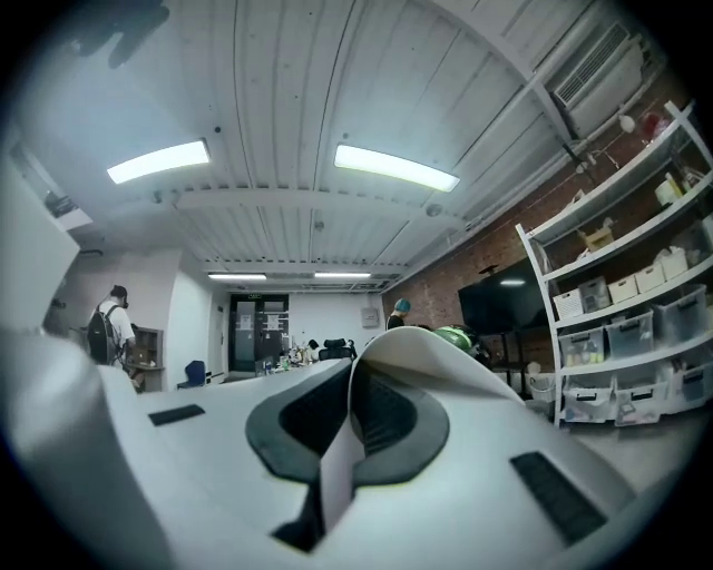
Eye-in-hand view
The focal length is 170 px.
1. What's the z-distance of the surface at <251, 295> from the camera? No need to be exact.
From the look of it, the surface at <251, 295> is 15ft from the camera.
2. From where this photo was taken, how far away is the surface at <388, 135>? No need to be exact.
Measured from the camera, the surface at <388, 135> is 4ft away.
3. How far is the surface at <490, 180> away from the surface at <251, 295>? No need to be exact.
The surface at <490, 180> and the surface at <251, 295> are 19ft apart.
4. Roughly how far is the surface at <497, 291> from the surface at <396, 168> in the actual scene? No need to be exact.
Measured in 3D, the distance from the surface at <497, 291> to the surface at <396, 168> is 6ft.
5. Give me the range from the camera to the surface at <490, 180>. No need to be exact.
The surface at <490, 180> has a depth from the camera of 5ft.
